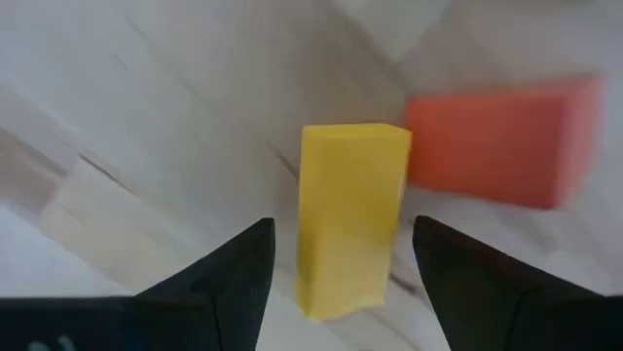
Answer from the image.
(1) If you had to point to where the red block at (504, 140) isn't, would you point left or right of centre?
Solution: left
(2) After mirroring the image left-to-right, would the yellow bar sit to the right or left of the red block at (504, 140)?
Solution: right
